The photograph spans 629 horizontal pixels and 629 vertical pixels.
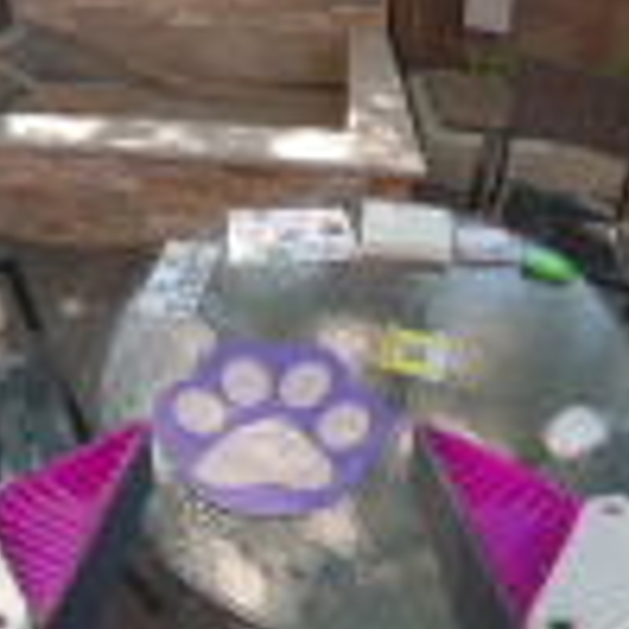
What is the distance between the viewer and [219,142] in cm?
176.8

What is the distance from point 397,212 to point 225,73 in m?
2.848

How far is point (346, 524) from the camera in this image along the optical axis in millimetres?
558

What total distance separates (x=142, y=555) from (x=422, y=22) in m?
3.075

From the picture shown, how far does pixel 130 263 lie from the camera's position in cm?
202.2

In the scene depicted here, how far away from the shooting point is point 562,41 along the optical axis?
320.7 centimetres

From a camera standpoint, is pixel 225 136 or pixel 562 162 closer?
pixel 225 136

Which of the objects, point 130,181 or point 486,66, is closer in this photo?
point 130,181

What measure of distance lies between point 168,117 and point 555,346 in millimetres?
2737

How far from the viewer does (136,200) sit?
1887 mm

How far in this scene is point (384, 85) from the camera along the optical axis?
2.280 m

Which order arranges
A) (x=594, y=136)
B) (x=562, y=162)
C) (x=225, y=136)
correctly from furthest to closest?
(x=562, y=162)
(x=225, y=136)
(x=594, y=136)

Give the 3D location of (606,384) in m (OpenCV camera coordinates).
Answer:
(0.415, 0.113, 0.712)

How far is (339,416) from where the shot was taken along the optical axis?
2.159 ft

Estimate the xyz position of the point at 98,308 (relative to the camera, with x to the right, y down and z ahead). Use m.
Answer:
(-0.743, -0.006, 1.830)

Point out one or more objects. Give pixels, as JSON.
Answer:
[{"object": "round glass table", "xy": [460, 378]}]

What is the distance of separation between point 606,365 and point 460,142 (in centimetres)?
194.4

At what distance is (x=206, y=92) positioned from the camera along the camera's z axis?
326.3 cm
